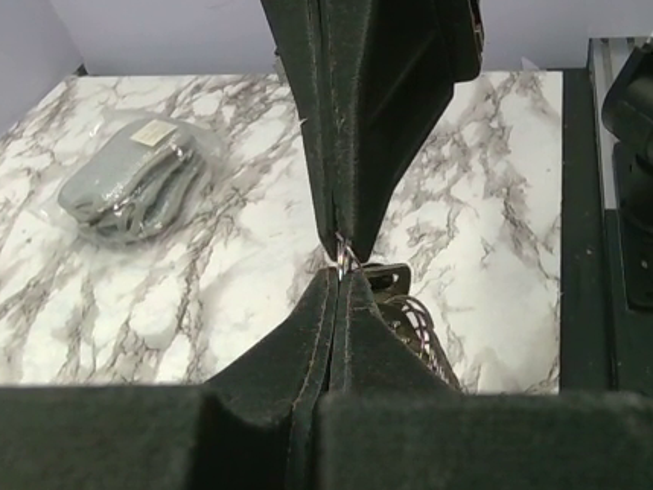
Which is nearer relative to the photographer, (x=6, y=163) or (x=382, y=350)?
(x=382, y=350)

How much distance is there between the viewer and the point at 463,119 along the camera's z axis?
638 millimetres

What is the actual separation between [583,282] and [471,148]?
198mm

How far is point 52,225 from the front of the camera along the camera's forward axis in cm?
64.5

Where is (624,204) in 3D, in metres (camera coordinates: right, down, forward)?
(0.251, -0.034, 0.482)

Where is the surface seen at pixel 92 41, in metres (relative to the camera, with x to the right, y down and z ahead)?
(-0.354, -0.308, 0.906)

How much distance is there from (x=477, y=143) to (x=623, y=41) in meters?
0.253

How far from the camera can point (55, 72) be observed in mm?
893

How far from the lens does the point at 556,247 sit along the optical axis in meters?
0.489

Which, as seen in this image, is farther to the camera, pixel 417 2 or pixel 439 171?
pixel 439 171

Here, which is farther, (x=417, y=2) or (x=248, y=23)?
(x=248, y=23)

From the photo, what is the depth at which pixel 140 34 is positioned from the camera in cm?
87.1

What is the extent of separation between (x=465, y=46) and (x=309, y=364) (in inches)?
5.67

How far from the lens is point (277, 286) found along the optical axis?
20.51 inches

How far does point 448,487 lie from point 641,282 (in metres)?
0.470

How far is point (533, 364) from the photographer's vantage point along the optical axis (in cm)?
42.0

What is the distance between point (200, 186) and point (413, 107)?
0.474 metres

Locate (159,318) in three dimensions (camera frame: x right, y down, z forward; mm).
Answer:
(-142, 62, 523)

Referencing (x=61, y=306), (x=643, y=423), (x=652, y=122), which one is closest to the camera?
(x=643, y=423)

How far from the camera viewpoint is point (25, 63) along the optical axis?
0.840m

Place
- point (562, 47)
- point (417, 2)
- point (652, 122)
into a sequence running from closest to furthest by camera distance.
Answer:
point (417, 2)
point (652, 122)
point (562, 47)

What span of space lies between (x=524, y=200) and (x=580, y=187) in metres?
0.054

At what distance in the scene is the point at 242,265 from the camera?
548mm
